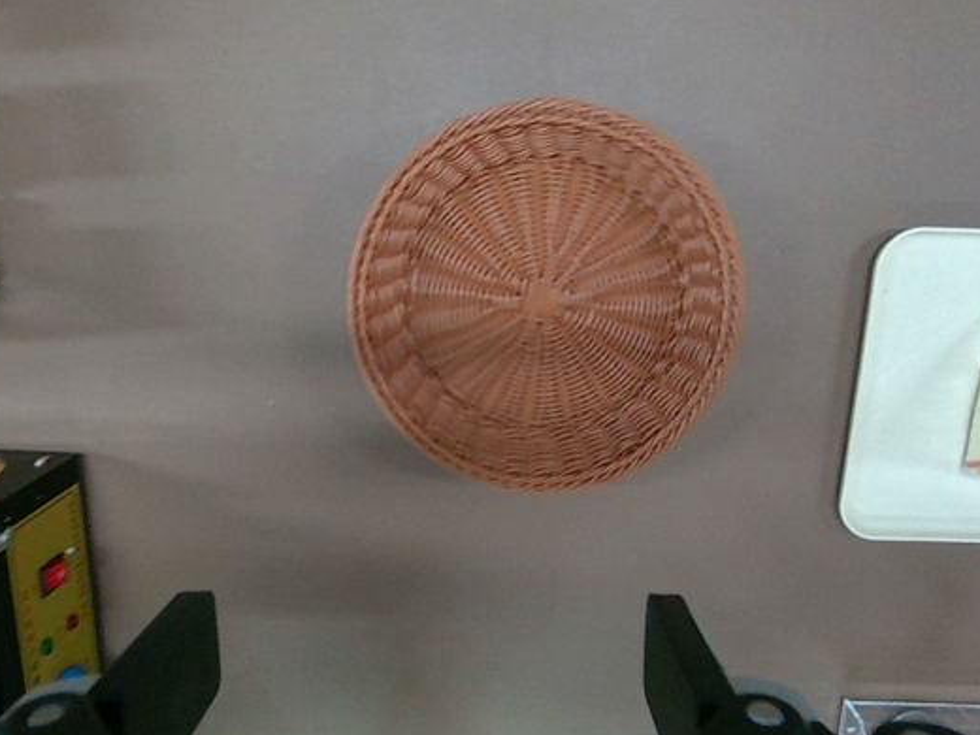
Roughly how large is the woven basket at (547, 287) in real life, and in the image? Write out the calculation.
True size ≈ 28.8 cm
Edge pixels: (351, 294), (743, 294)
Size in the image = 743 − 351 = 392 px
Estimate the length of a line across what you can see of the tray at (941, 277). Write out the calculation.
True size ≈ 26.5 cm
Edge pixels: (963, 540), (971, 231)
Size in the image = √((971 − 963)² + (540 − 231)²) = 309 px
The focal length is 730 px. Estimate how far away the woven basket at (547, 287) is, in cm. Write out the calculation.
Distance from the camera = focal length × true size / size in the image = 730 × 28.8 / 392 = 53.6 cm
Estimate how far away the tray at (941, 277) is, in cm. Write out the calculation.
Distance from the camera = focal length × true size / size in the image = 730 × 26.5 / 309 = 62.6 cm
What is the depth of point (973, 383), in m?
0.599
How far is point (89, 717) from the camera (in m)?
0.105
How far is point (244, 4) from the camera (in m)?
0.549
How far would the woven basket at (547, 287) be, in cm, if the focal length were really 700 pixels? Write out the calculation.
Distance from the camera = focal length × true size / size in the image = 700 × 28.8 / 392 = 51.4 cm
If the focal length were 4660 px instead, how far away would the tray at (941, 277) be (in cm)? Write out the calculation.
Distance from the camera = focal length × true size / size in the image = 4660 × 26.5 / 309 = 399.6 cm
